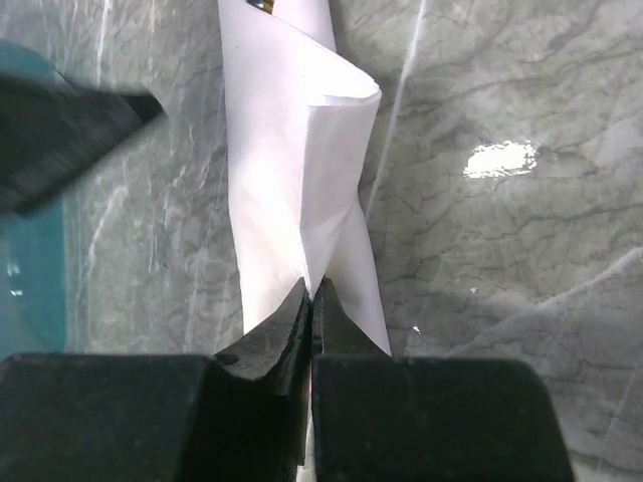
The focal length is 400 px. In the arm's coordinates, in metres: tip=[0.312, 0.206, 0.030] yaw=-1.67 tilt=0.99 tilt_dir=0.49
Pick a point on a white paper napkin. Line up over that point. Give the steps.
White paper napkin: pixel (299, 104)
Where the gripper would land: (349, 279)
Error right in the image: about -0.018 m
Error up in the image: about 0.071 m
Image right, in the arm's axes = (cos(yaw), sin(yaw)) = (cos(-1.67), sin(-1.67)) = (-0.099, -0.995)
Image up, in the arm's axes = (-sin(yaw), cos(yaw)) = (0.995, -0.099)
Move = error right * image right + error up * image up = -0.018 * (-0.099, -0.995) + 0.071 * (0.995, -0.099) = (0.072, 0.011) m
New position = tip + move = (0.312, 0.206) + (0.072, 0.011) = (0.384, 0.217) m
Length of the move = sqrt(0.072^2 + 0.011^2) = 0.073 m
Lined up to begin with (within 0.02 m)? 0.073 >= 0.02, so no
